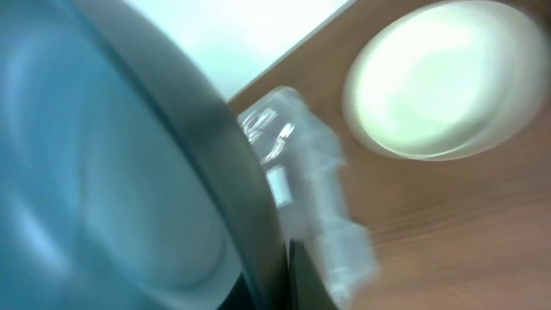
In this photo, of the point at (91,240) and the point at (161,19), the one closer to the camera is the point at (91,240).
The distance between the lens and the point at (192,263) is 12.7 centimeters.
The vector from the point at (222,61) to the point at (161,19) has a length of 14.1 centimeters.
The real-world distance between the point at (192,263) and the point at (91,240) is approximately 5.8 centimeters.
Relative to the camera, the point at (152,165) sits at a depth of 11.0 centimeters.
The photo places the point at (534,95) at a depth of 31.0 centimeters.
